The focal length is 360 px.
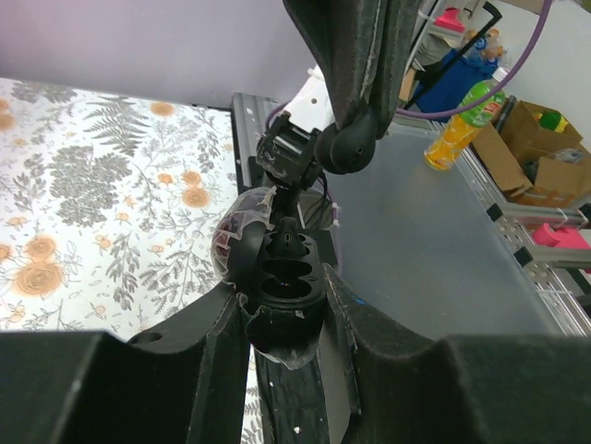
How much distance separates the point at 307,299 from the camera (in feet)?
0.325

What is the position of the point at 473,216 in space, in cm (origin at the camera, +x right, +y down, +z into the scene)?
(36.7, -1.7, 71.3)

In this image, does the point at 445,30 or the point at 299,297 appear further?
the point at 445,30

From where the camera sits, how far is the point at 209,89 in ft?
2.325

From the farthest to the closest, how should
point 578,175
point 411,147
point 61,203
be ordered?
point 578,175 → point 411,147 → point 61,203

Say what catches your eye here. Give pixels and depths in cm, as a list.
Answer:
- black earbud [346,148]: 10.7 cm
- open black case [282,268]: 11.7 cm

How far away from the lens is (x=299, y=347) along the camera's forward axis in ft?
0.332

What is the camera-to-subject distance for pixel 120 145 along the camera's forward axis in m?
0.559

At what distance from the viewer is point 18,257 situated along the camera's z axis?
0.404 meters

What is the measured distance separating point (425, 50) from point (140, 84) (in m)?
1.282

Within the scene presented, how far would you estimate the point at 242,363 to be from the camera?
0.098 metres

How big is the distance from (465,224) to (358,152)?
2.179ft

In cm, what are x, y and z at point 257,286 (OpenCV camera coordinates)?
(-0.9, 1.7, 10.3)

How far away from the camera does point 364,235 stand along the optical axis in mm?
590

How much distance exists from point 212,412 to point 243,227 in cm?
4.8

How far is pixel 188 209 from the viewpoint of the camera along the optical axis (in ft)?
1.699

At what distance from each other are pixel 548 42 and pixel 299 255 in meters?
2.743

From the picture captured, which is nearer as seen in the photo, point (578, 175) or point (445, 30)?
point (445, 30)
